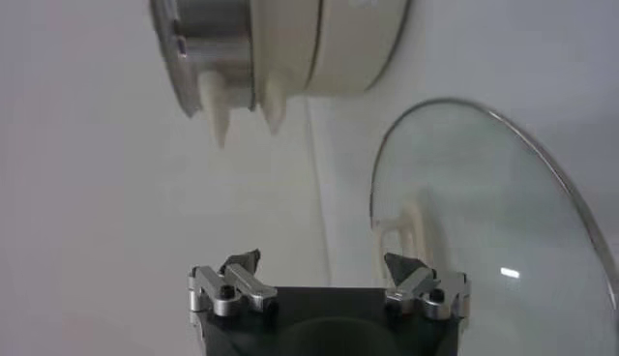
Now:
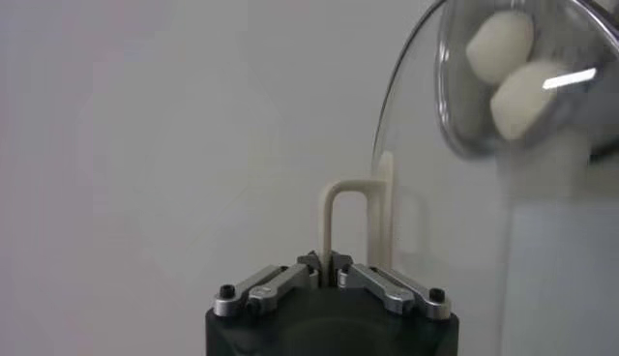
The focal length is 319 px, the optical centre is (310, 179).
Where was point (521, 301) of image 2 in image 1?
[331, 237]
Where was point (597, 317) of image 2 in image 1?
[356, 227]
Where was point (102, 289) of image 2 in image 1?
out of view
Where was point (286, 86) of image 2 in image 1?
[74, 87]
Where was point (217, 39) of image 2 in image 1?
out of view
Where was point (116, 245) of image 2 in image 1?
out of view
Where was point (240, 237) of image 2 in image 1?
[57, 248]
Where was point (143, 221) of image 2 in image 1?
out of view
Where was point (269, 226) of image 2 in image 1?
[88, 230]
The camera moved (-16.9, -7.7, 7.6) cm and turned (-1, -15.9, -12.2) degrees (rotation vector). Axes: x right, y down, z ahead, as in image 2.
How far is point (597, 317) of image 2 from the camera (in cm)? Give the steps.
Same point in image 1: (356, 227)
Lens distortion: small
With the camera's turn undone = (356, 227) rotated by (1, 15.9, 12.2) degrees = (440, 244)
Shift in x = 440 − 597 = -157 px
Pixels from centre = 440 − 310 = 130 px
Depth = (focal length × move right − pixels from centre × move ahead) / shift = (319 × (-16.9) − 130 × 7.6) / (-157) = (-5391.1 − 988) / (-157) = -6379.1 / (-157) = 40.6 cm
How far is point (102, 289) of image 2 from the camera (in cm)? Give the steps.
Same point in image 1: out of view, so can't triangulate
Depth by eye ≈ 63.1 cm
